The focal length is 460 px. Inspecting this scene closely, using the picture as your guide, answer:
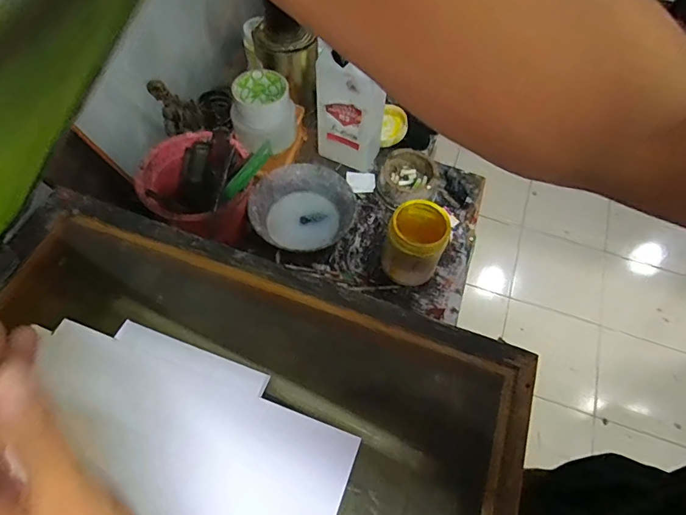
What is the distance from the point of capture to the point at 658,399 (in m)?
1.436

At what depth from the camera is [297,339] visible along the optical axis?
61.0 centimetres

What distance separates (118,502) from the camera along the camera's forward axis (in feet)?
0.667

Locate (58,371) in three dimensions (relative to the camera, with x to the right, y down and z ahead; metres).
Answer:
(-0.274, 0.110, 0.447)

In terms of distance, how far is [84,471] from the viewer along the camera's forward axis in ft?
0.646

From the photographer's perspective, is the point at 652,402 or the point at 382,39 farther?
the point at 652,402

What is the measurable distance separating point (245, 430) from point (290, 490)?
67mm

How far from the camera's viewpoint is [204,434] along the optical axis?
0.427m

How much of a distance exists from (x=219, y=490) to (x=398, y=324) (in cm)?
23.4

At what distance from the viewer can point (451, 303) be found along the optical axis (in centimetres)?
68.2

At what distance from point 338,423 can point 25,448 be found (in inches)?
14.91

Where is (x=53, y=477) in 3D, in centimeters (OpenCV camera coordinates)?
(-11.8, 8.9, 18.9)

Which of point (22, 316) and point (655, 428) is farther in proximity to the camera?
point (655, 428)

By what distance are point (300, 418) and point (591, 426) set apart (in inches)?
48.94

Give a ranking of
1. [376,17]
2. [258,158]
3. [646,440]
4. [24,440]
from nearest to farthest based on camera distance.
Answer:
[376,17] → [24,440] → [258,158] → [646,440]

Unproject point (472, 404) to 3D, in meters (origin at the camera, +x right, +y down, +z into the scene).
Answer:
(0.160, 0.181, 0.572)

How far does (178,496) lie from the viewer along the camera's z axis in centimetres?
39.8

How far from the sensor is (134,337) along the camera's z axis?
478 mm

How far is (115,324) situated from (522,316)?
1.269m

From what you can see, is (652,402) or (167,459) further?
(652,402)

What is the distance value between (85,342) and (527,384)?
1.489 feet

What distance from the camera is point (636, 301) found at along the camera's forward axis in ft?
4.661

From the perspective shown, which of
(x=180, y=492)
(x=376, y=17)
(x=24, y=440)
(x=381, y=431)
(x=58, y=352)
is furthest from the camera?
(x=381, y=431)
